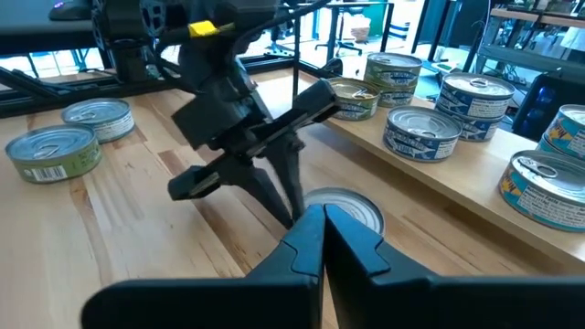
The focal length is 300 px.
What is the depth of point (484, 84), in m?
0.383
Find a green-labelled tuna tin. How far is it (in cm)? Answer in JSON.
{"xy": [53, 153], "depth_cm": 33.0}
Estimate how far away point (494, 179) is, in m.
0.321
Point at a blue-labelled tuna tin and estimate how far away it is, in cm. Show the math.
Location: (421, 132)
Endpoints: (385, 125), (455, 143)
Size in pixels = √((455 − 385)² + (143 − 125)²) = 72 px
Real size ≈ 7.8 cm
Depth = focal length × real size ÷ size in pixels = 300 × 7.8 ÷ 72 = 32.5 cm
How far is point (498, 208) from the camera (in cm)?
28.2
